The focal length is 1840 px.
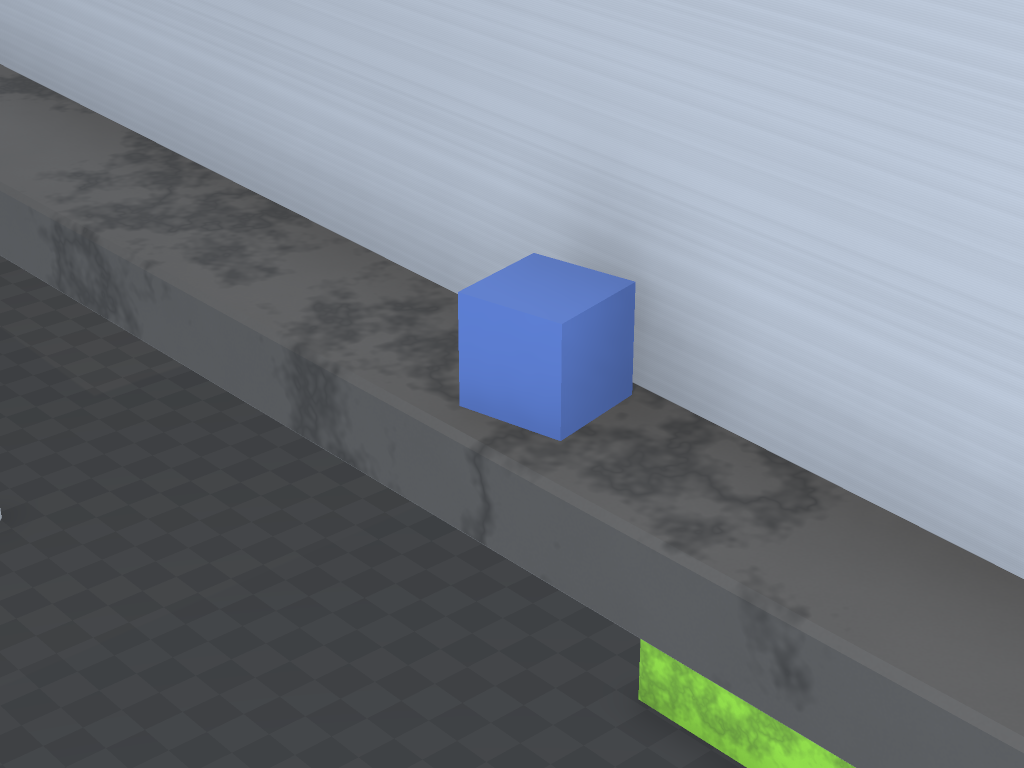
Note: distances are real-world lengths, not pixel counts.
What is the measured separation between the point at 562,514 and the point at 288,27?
213 millimetres

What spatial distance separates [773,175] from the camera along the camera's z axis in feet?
1.42

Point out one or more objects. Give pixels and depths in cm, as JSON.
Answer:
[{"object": "block", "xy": [546, 345], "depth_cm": 45.8}]

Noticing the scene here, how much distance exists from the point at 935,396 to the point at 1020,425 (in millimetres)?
23

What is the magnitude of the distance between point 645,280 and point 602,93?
0.05m

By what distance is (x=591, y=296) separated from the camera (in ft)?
1.53

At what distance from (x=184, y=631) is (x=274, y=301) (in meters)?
1.23

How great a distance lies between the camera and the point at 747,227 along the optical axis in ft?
1.46

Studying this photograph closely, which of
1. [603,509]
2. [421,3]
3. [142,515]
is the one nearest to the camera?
[603,509]

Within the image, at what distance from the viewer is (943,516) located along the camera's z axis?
422 mm

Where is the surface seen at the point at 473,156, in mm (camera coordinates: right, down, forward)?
(-11, -65, 523)

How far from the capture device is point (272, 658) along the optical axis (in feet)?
5.54

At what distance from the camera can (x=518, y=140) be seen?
0.51 m

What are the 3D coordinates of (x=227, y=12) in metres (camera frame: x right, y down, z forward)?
(-0.094, -0.122, 0.606)

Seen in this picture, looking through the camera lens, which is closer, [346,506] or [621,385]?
[621,385]

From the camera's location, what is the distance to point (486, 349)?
0.47 meters

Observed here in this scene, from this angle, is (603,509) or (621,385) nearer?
(603,509)

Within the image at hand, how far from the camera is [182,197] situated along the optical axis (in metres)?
0.62
